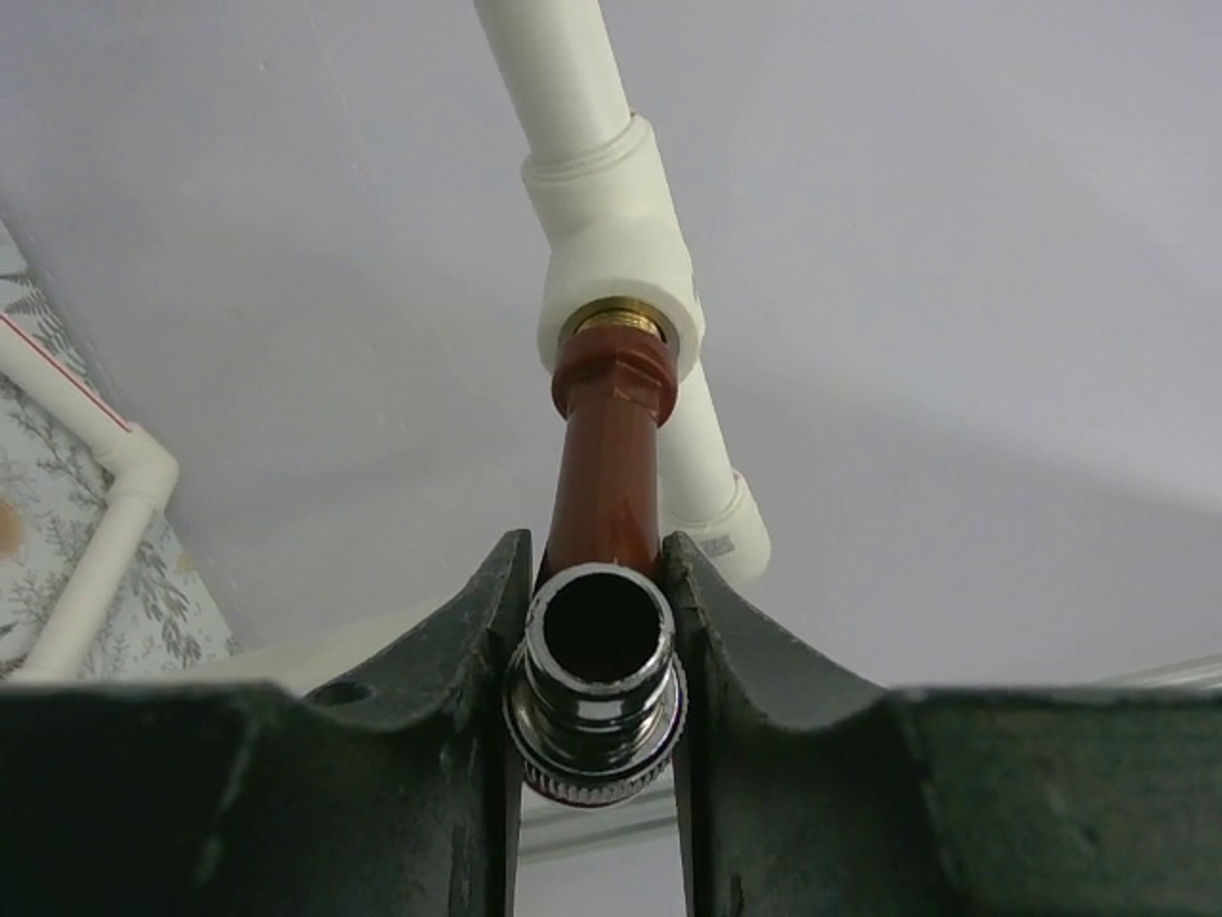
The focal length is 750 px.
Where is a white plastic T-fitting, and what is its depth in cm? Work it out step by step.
Location: (611, 230)
Endpoints: (550, 256), (685, 243)
Apparent size = √((685 - 550)² + (256 - 243)²) = 136 px
Physical size ≈ 3.2 cm
Distance from the camera = focal length × physical size / apparent size = 750 × 3.2 / 136 = 17.6 cm
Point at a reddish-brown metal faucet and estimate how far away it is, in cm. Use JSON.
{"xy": [608, 436], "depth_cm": 14.2}
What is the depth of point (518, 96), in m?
0.165
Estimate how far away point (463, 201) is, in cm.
46.1
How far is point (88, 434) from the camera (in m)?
0.466
